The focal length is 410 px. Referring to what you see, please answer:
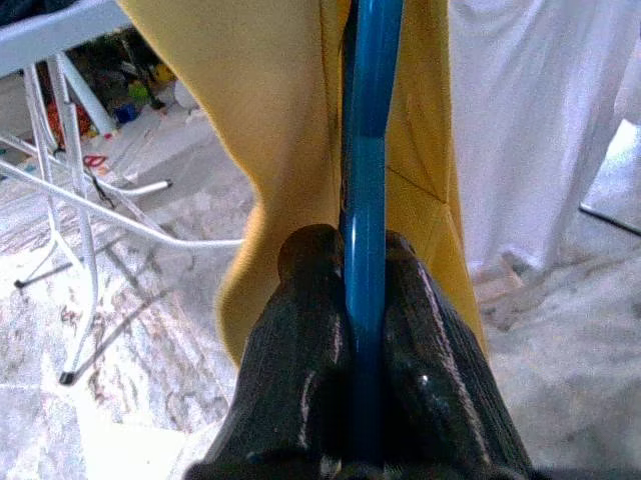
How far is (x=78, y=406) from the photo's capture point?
0.95 meters

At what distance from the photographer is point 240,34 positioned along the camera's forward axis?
0.249 ft

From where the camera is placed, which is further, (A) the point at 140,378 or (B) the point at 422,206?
(A) the point at 140,378

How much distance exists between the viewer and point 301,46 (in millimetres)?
83

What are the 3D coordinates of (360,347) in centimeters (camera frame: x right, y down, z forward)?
(0.6, 1.7, 6.4)

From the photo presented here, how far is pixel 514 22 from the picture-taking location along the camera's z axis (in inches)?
21.79

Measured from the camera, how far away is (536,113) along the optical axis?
696 mm

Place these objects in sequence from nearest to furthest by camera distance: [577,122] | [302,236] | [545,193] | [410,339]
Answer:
[410,339]
[302,236]
[577,122]
[545,193]

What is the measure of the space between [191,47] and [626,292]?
1077 mm

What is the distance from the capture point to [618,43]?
0.62 meters

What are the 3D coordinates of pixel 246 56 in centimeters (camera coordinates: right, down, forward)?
(-1.4, -3.5, 7.8)

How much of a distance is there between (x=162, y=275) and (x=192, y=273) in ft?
0.32

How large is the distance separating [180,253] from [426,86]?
123.5cm

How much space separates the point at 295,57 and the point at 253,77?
0.01 m

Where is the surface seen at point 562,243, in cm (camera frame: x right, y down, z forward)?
(59.4, 1.6, 98.6)

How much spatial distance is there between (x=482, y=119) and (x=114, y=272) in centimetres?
112.0

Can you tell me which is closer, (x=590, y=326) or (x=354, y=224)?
(x=354, y=224)

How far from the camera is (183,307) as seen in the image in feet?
3.60

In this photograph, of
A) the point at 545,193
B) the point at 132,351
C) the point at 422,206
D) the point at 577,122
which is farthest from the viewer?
the point at 132,351

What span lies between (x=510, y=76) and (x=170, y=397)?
0.93 metres

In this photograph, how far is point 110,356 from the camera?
3.391 ft

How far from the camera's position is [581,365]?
0.80 meters

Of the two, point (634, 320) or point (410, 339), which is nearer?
point (410, 339)
